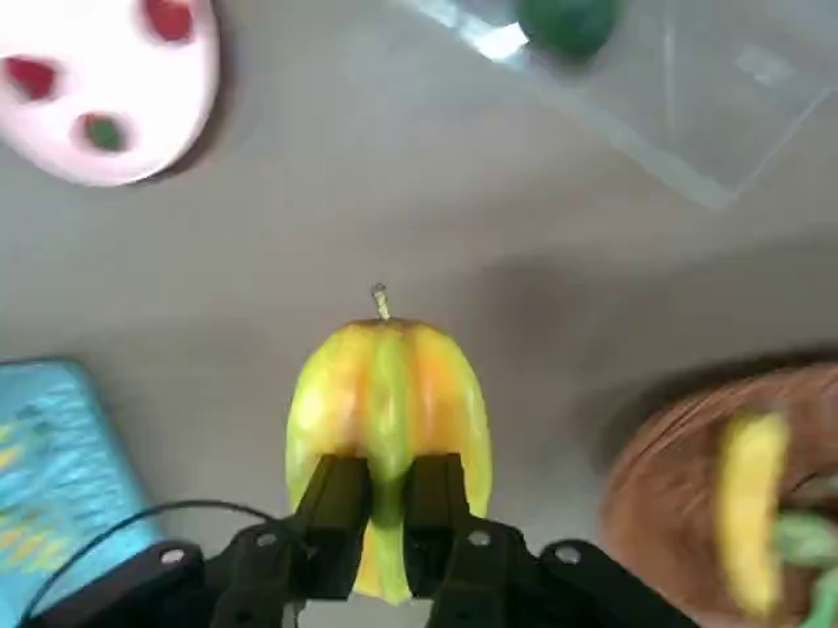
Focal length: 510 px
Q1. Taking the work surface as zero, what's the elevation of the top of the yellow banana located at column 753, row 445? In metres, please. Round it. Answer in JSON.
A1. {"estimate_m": 0.07}

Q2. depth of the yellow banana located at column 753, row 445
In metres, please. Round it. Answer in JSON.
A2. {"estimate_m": 0.36}

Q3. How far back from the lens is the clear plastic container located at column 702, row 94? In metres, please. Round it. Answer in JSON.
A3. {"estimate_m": 0.34}

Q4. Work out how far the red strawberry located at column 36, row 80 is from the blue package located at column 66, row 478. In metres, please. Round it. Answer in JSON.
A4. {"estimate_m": 0.34}

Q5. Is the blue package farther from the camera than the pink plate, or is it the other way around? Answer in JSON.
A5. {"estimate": "blue package"}

